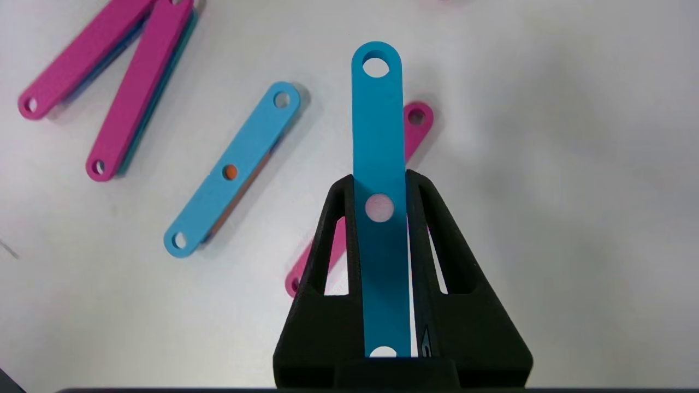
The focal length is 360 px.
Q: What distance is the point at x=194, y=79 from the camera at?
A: The depth is 22 centimetres.
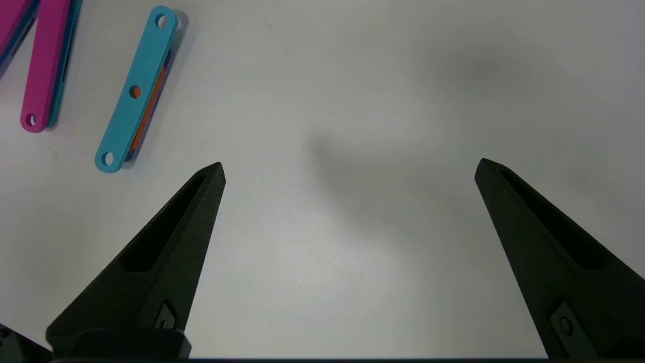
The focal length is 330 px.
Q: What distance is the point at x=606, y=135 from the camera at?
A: The depth is 18 centimetres.
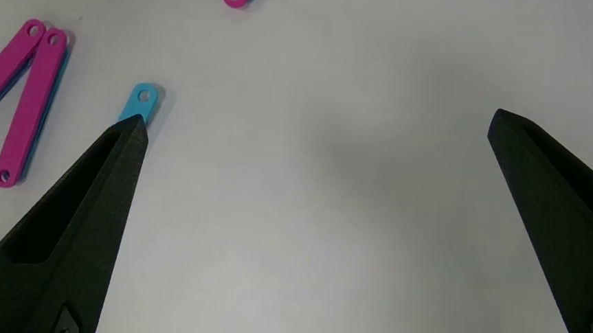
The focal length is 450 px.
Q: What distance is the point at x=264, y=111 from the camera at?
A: The depth is 33 centimetres.
